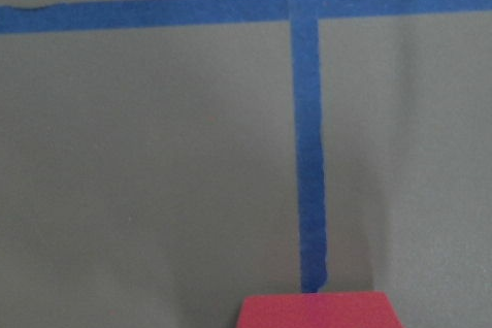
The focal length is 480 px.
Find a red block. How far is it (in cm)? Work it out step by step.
Location: (343, 324)
Opposite edges: (238, 323), (399, 323)
Span in the image = 399 − 238 = 161 px
Actual span ≈ 4.9 cm
Depth = focal length × actual span ÷ span in the image = 480 × 4.9 ÷ 161 = 14.6 cm
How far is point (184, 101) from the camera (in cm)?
17.1
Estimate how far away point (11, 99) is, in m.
0.171
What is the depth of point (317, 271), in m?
0.174
